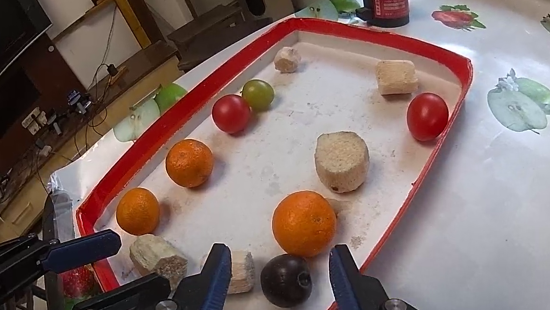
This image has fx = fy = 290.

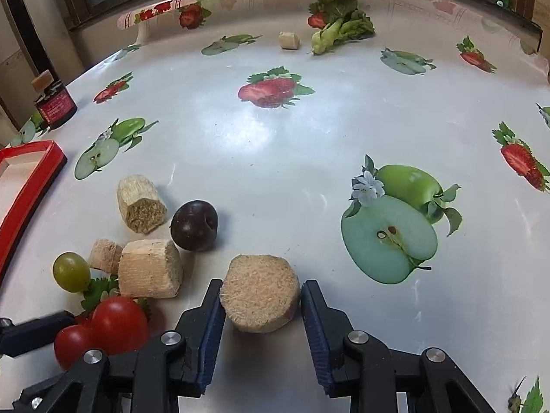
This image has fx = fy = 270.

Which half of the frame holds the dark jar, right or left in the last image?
Left

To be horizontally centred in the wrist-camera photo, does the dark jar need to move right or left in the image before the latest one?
Left

